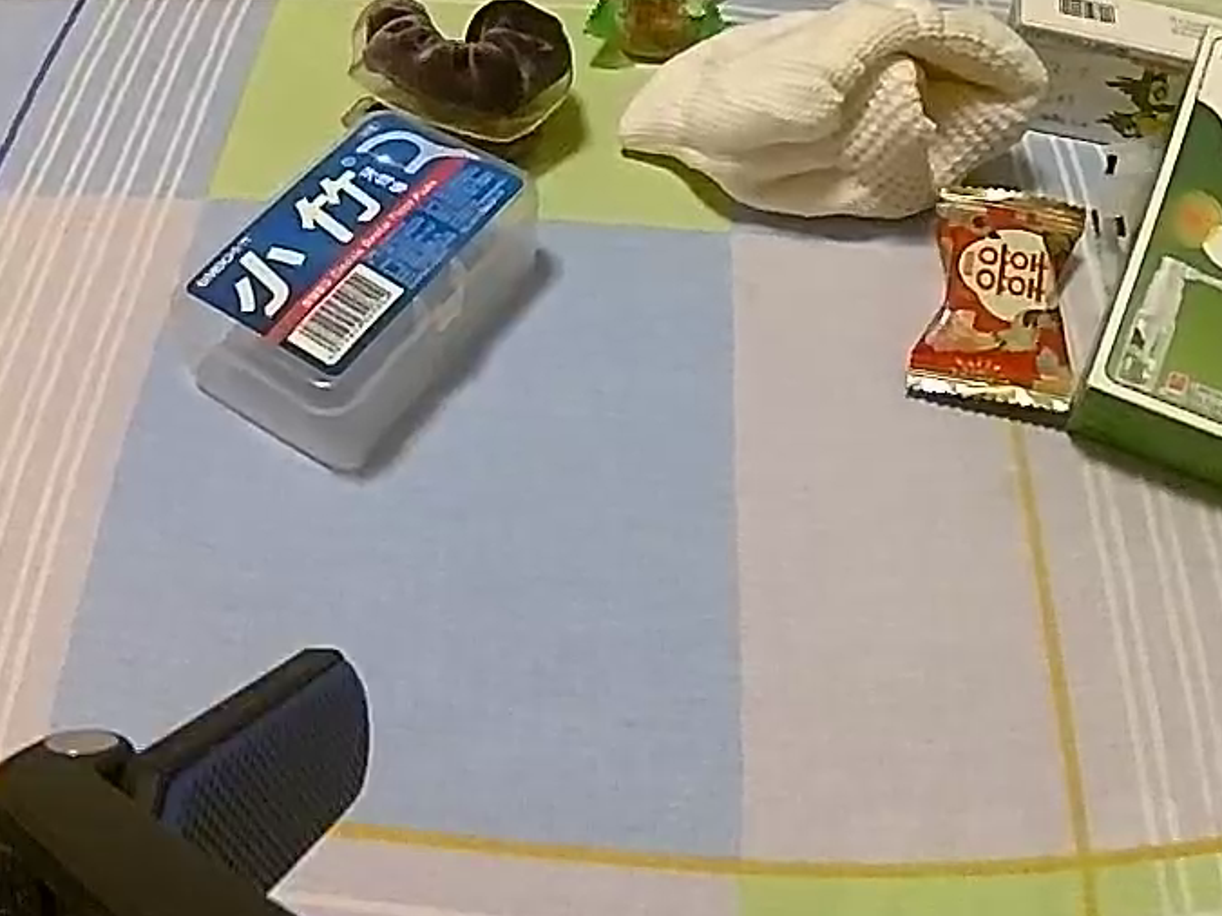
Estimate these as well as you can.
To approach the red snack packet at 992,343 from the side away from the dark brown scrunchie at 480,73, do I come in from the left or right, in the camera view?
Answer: Right.
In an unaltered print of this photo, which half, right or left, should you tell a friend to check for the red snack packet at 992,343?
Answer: Right.
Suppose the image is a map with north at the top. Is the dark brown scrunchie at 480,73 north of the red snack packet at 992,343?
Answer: Yes.
